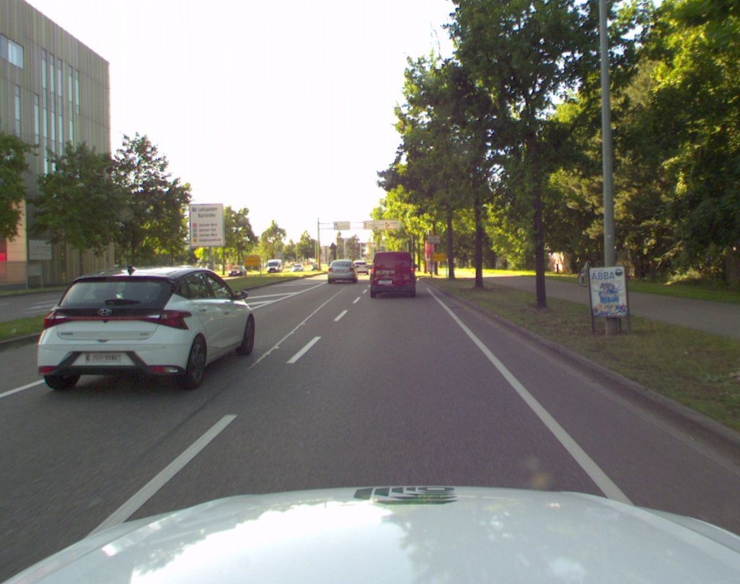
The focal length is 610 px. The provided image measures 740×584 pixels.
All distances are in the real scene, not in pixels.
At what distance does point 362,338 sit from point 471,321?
3598mm

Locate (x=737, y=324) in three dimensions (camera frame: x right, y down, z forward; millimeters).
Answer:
(6577, 572, 10733)

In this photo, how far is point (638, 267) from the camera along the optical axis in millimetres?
39010

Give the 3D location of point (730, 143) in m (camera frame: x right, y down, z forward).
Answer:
(10.47, -4.23, 17.13)

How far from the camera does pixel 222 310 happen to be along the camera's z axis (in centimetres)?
855

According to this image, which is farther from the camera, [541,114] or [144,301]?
[541,114]

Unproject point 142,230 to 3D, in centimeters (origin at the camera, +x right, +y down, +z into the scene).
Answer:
(-1932, -527, 5314)

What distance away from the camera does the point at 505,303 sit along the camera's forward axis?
16994 millimetres

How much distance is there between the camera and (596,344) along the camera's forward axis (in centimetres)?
904

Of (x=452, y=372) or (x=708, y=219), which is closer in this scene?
(x=452, y=372)

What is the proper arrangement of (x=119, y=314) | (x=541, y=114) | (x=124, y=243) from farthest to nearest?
(x=124, y=243), (x=541, y=114), (x=119, y=314)

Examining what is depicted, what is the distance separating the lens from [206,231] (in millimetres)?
28607

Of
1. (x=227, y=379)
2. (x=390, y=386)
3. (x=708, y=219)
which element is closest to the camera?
(x=390, y=386)

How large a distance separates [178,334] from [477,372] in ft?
12.3

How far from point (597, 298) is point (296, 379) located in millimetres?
5901

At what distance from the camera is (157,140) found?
179ft

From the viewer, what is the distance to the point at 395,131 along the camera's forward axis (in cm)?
3402

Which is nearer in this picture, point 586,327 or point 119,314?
point 119,314

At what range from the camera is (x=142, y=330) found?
6.34 meters

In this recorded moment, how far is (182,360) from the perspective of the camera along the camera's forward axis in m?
6.94

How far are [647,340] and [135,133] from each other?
53227mm

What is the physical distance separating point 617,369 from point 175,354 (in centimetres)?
505

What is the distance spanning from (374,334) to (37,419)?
271 inches
